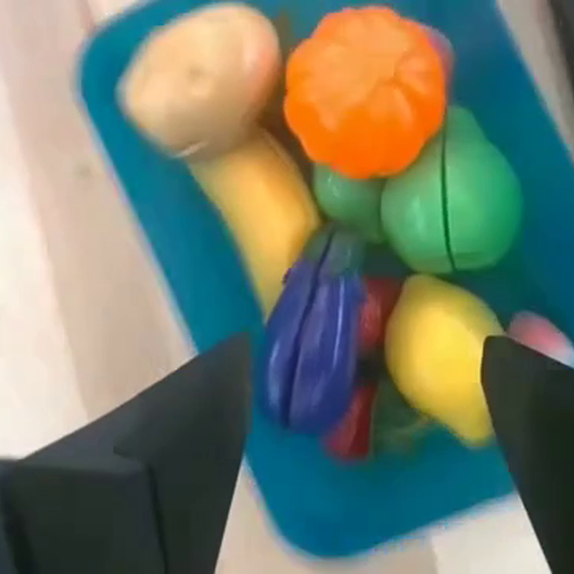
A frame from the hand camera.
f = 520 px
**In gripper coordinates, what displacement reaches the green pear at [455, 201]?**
right by 3.4 centimetres, then up by 2.2 centimetres, then forward by 6.9 centimetres

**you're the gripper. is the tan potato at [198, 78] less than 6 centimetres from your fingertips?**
no

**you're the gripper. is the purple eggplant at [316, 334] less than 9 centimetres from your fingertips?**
yes

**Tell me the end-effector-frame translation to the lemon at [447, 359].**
right by 3.1 centimetres, then down by 2.5 centimetres, then forward by 5.1 centimetres

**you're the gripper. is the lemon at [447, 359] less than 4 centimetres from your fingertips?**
no

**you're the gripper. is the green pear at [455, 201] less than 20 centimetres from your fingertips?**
yes

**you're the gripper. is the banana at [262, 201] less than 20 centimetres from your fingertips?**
yes

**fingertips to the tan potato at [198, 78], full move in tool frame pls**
left by 4.7 centimetres, then up by 5.9 centimetres, then forward by 7.9 centimetres

